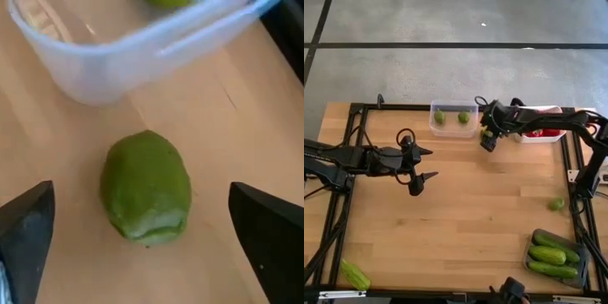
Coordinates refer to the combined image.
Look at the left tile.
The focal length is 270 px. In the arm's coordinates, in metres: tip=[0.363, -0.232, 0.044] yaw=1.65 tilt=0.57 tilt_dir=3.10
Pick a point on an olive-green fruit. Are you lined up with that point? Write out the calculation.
Olive-green fruit: at (146, 185)
Where the gripper would land: (142, 200)
Error right in the picture ~ 0.002 m
Error up in the picture ~ 0.007 m
Picture right, in the arm's axes = (cos(yaw), sin(yaw)) = (cos(1.65), sin(1.65)) = (-0.079, 0.997)
Picture up, in the arm's axes = (-sin(yaw), cos(yaw)) = (-0.997, -0.079)
Move = error right * picture right + error up * picture up = 0.002 * (-0.079, 0.997) + 0.007 * (-0.997, -0.079) = (-0.007, 0.001) m
Goal = tip + move = (0.363, -0.232) + (-0.007, 0.001) = (0.356, -0.231) m
Distance to move = sqrt((-0.007)**2 + 0.001**2) = 0.007 m
Lined up (within 0.02 m)? 0.007 < 0.02, so yes
